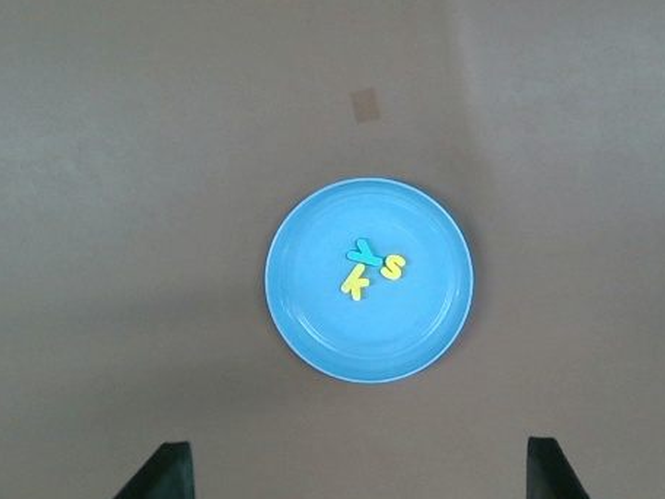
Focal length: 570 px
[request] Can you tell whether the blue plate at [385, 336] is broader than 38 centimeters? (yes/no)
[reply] No
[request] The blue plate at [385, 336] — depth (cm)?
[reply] About 56.0 centimeters
